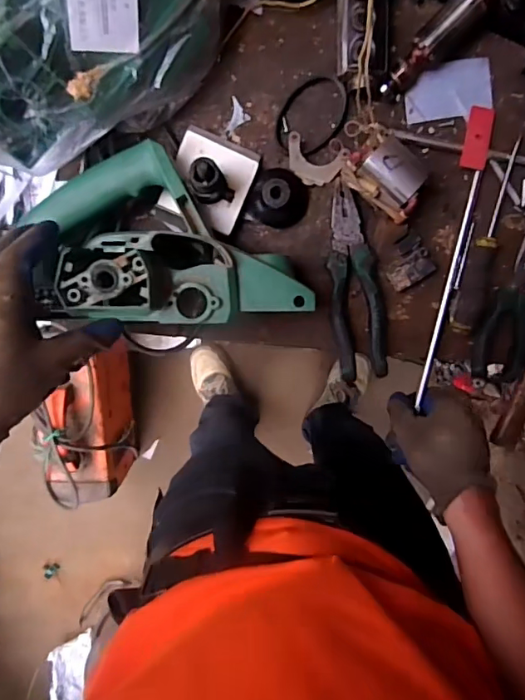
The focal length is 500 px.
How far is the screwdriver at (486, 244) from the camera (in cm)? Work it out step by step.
Edges: (517, 139), (462, 333)
Physical size parallel to the image plane ≈ 19.3 cm
Size in the image = √((517 − 462)² + (333 − 139)²) = 202 px
Distance = focal length × physical size / size in the image = 500 × 19.3 / 202 = 47.8 cm
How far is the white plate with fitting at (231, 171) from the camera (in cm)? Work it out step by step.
Edges: (250, 150), (215, 232)
Physical size parallel to the image plane ≈ 8.1 cm
Size in the image = √((250 − 215)² + (232 − 150)²) = 89 px
Distance = focal length × physical size / size in the image = 500 × 8.1 / 89 = 45.5 cm
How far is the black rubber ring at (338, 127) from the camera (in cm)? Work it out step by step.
Edges: (312, 77), (312, 156)
Physical size parallel to the image plane ≈ 7.6 cm
Size in the image = 156 − 77 = 79 px
Distance = focal length × physical size / size in the image = 500 × 7.6 / 79 = 48.1 cm
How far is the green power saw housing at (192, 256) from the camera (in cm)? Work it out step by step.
Edges: (37, 291), (314, 293)
Physical size parallel to the image plane ≈ 23.5 cm
Size in the image = √((314 − 37)² + (293 − 291)²) = 277 px
Distance = focal length × physical size / size in the image = 500 × 23.5 / 277 = 42.4 cm
